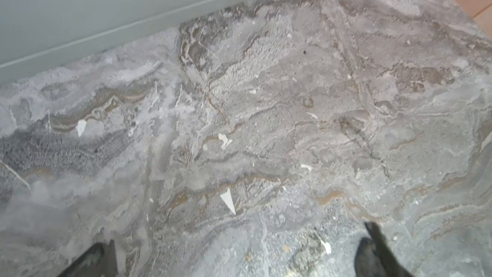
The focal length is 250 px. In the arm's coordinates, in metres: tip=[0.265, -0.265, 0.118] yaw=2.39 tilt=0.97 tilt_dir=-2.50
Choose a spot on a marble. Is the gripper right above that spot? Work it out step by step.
Marble: at (335, 99)
Where the gripper would land: (193, 253)
Error right in the image ≈ 0.153 m
Error up in the image ≈ 0.142 m
Image right, in the arm's axes = (cos(yaw), sin(yaw)) = (cos(2.39), sin(2.39)) = (-0.731, 0.683)
Image up, in the arm's axes = (-sin(yaw), cos(yaw)) = (-0.683, -0.731)
Move = error right · image right + error up · image up = 0.153 · (-0.731, 0.683) + 0.142 · (-0.683, -0.731) = (-0.209, 0.001) m
Target = tip + move = (0.265, -0.265) + (-0.209, 0.001) = (0.056, -0.264) m
Distance to move = √((-0.209)² + 0.001²) = 0.209 m
Lined up (within 0.02 m)? 0.209 ≥ 0.02, so no
